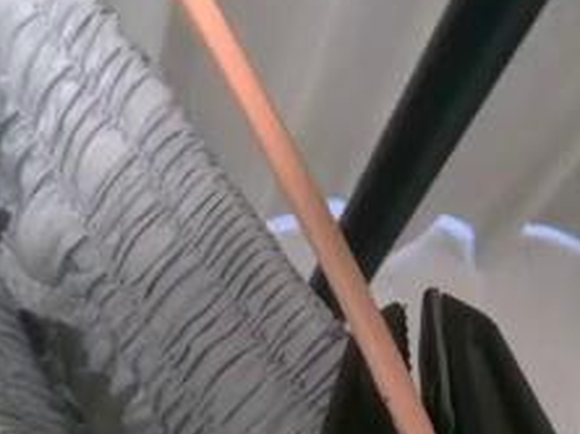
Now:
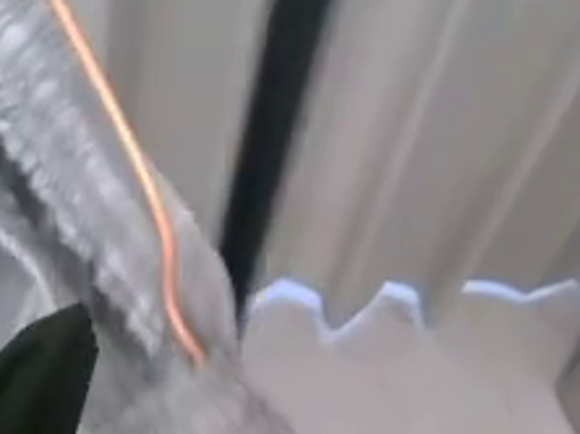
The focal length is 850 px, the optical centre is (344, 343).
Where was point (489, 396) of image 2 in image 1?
[534, 349]
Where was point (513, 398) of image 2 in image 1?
[558, 354]
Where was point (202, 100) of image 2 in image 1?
[275, 15]
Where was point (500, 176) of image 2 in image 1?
[579, 124]
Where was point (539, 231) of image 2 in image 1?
out of view
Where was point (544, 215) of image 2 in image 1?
out of view
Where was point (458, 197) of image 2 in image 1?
[531, 141]
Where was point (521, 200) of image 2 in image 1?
out of view
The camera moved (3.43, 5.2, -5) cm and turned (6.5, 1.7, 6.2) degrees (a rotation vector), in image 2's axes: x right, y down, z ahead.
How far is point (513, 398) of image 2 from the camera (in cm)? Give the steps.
In image 1: (558, 354)
Lens distortion: small
Corrected for the turn = (558, 354) rotated by (-6.5, -1.7, -6.2) degrees = (538, 428)
Disparity in y = 428 − 398 = 30 px
Pixels from centre = 428 − 343 = 85 px
Depth = (focal length × move down − pixels from centre × move ahead) ÷ disparity = (850 × 5.2 − 85 × (-5)) ÷ 30 = (4420 − (-425)) ÷ 30 = 4845 ÷ 30 = 161.5 cm
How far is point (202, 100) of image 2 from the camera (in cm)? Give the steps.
In image 1: (275, 15)
Lens distortion: small
Corrected for the turn = (275, 15) rotated by (-6.5, -1.7, -6.2) degrees = (224, 131)
Disparity in y = 131 − 100 = 31 px
Pixels from centre = 131 − 343 = -212 px
Depth = (focal length × move down − pixels from centre × move ahead) ÷ disparity = (850 × 5.2 − (-212) × (-5)) ÷ 31 = (4420 − 1060) ÷ 31 = 3360 ÷ 31 = 108.4 cm
